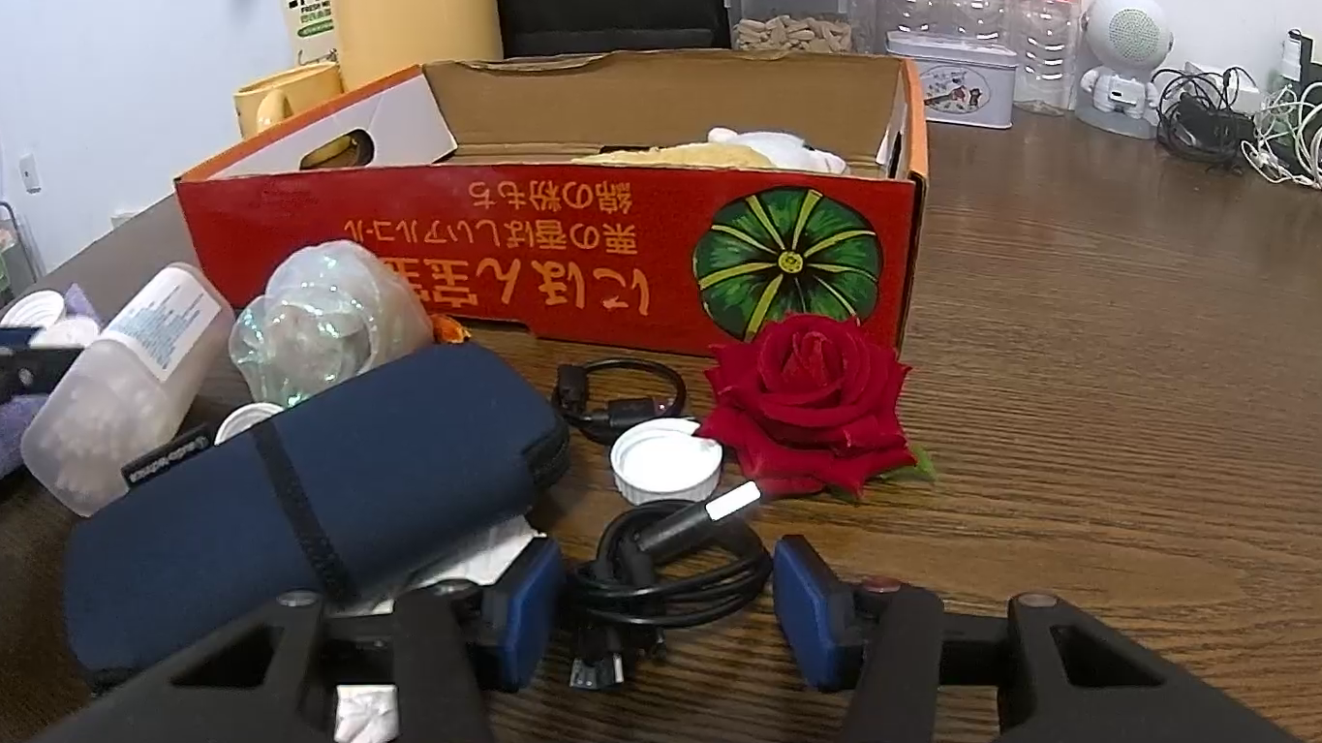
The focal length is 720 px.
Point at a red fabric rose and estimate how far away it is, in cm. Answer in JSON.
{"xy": [803, 399], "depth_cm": 18.1}
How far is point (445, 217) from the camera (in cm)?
24.1
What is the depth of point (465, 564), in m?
0.16
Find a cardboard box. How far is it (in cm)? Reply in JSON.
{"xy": [604, 255], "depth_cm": 23.2}
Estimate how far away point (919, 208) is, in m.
0.20
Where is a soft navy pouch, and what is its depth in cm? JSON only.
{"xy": [346, 490], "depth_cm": 14.8}
